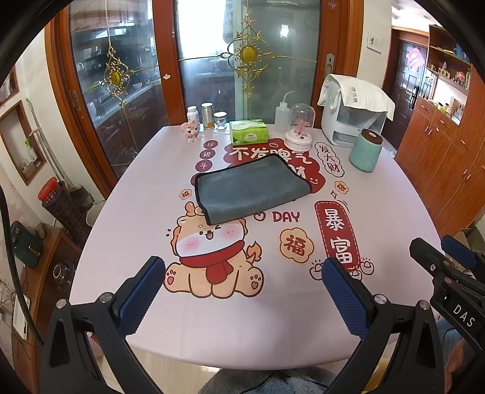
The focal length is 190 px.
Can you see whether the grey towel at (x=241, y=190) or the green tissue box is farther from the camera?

green tissue box

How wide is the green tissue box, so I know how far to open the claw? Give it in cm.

13.6

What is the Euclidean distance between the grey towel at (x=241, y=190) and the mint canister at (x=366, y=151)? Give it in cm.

46.2

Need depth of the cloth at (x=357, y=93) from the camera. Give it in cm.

49.3

